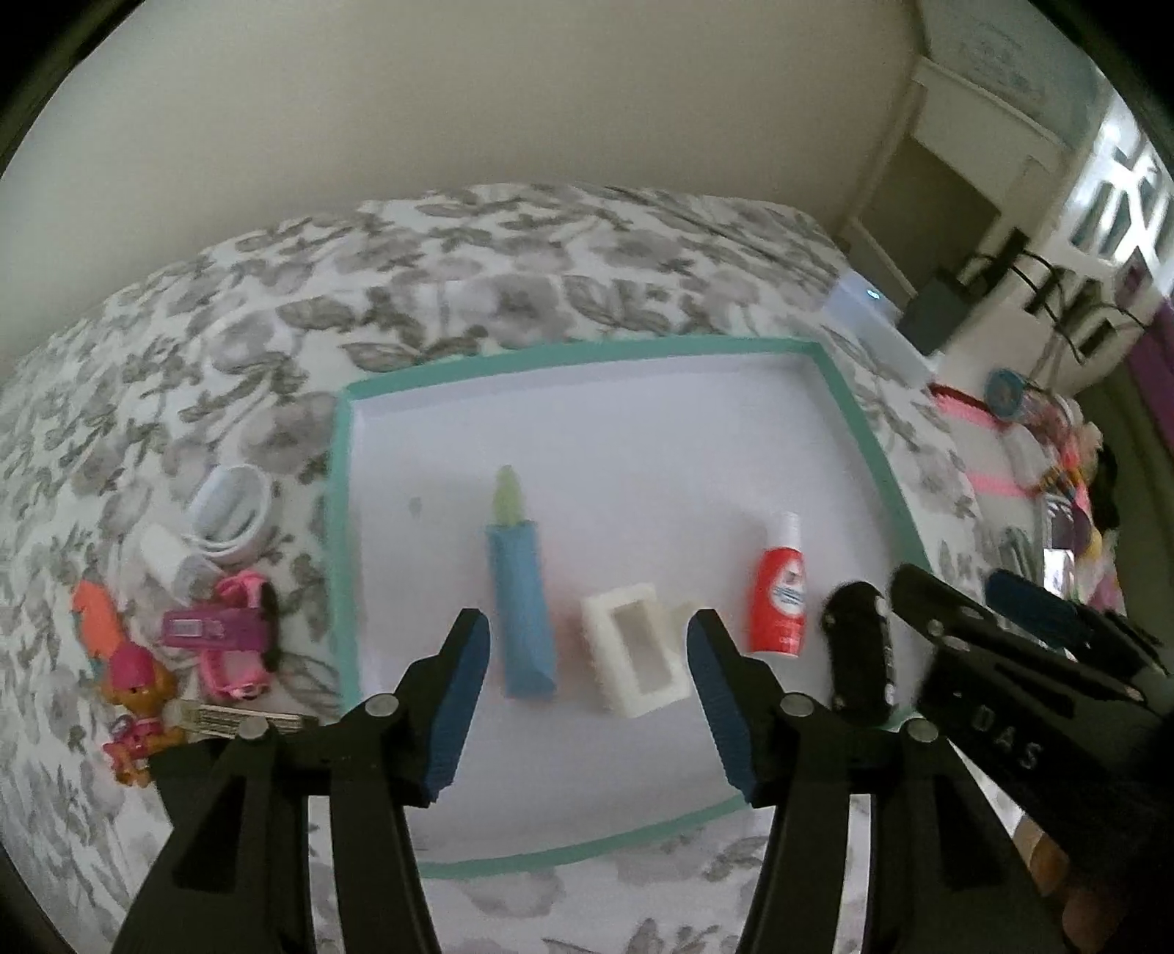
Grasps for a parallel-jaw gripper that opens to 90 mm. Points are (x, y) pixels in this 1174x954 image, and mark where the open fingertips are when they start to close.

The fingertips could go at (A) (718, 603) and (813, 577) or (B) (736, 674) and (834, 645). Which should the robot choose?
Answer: A

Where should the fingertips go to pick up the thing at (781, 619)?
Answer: [[726, 583], [807, 590]]

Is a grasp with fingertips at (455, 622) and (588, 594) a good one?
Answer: Yes

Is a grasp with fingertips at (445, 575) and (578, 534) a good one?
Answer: Yes

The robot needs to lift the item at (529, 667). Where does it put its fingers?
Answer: [[470, 583], [564, 572]]

